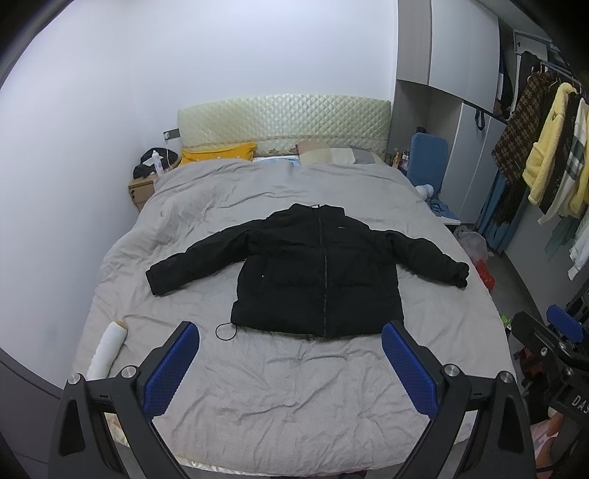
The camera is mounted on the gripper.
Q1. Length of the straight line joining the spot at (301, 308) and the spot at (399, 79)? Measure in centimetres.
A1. 190.0 cm

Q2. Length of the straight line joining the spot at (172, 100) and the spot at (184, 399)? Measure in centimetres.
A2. 211.0 cm

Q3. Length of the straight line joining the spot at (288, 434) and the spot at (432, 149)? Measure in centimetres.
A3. 187.3 cm

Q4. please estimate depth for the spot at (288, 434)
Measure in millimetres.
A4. 461 mm

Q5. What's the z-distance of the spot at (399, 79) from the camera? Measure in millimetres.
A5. 1254 mm

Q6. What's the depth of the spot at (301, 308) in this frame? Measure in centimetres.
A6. 68.3 cm

